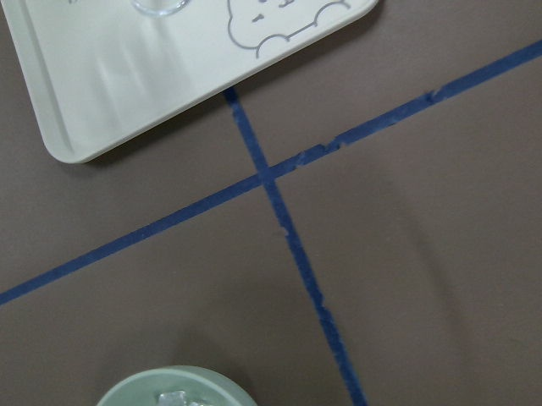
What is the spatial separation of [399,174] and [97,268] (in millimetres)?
254

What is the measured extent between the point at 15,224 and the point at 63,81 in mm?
137

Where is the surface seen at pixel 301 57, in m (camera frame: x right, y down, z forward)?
(0.023, -0.110, 0.298)

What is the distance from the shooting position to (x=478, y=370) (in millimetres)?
253

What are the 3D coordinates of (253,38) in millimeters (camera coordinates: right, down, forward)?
(-14, -128, 307)

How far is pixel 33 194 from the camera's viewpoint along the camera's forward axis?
1.156ft

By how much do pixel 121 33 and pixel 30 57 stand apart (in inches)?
3.64

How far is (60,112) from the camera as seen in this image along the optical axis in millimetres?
349

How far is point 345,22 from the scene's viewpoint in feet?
0.932

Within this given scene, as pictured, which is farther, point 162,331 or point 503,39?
point 162,331

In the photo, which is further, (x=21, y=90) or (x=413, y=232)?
(x=21, y=90)

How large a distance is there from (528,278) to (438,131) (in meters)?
0.112

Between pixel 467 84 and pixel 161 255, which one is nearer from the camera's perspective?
pixel 467 84

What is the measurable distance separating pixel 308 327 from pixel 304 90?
0.176 meters

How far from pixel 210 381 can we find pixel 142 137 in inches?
7.84

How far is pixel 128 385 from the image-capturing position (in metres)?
0.257

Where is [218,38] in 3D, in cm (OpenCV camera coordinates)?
(-4.3, -13.2, 31.5)

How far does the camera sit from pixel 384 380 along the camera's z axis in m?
0.267

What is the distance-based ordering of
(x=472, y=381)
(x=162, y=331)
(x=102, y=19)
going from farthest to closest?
(x=102, y=19), (x=162, y=331), (x=472, y=381)

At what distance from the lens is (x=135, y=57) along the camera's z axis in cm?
33.4

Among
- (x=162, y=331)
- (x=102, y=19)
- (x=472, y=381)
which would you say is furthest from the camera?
(x=102, y=19)

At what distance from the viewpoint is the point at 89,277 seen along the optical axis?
13.04 inches

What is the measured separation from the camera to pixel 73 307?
333mm
